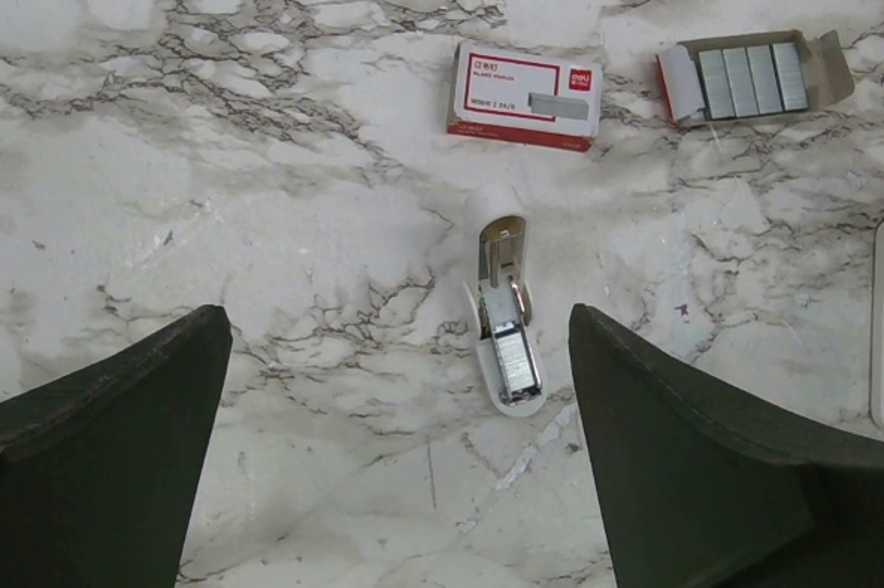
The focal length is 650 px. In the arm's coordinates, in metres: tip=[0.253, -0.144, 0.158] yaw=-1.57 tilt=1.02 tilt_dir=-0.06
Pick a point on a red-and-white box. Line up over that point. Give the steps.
Red-and-white box: at (526, 96)
Spot straight below the gripper: (375, 325)
Offset right in the image ≈ 0.066 m
Offset up in the image ≈ 0.104 m
Image right, in the arm's axes = (cos(yaw), sin(yaw)) = (cos(-1.57), sin(-1.57)) = (0.001, -1.000)
Image up, in the arm's axes = (-sin(yaw), cos(yaw)) = (1.000, 0.001)
Move = offset right · image right + offset up · image up = 0.066 · (0.001, -1.000) + 0.104 · (1.000, 0.001) = (0.104, -0.066) m
New position = tip + move = (0.253, -0.144) + (0.104, -0.066) = (0.357, -0.210) m
Distance to move = √(0.104² + (-0.066)²) = 0.123 m
Lined up before moving (within 0.02 m)? 0.123 ≥ 0.02, so no
